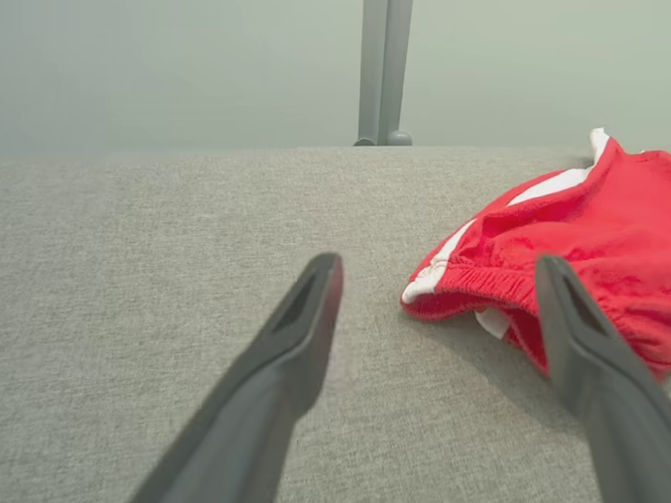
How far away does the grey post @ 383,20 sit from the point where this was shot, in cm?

Around 65.5 centimeters.

